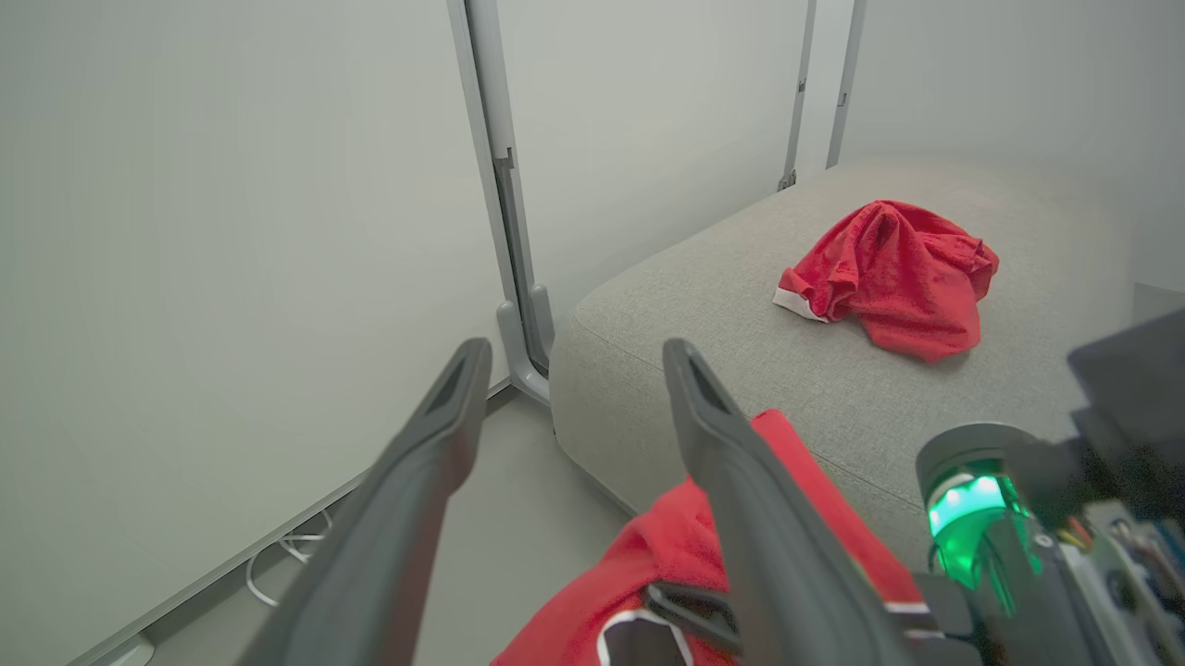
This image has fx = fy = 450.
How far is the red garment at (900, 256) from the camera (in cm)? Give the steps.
Physical span ≈ 13.7 cm
Edges: (870, 335), (920, 208)
Span in pixels = √((920 - 870)² + (335 - 208)²) = 136 px
Depth = focal length × physical span / span in pixels = 450 × 13.7 / 136 = 45.3 cm
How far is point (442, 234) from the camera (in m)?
0.69
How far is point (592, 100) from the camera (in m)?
0.81
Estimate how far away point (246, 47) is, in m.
0.46
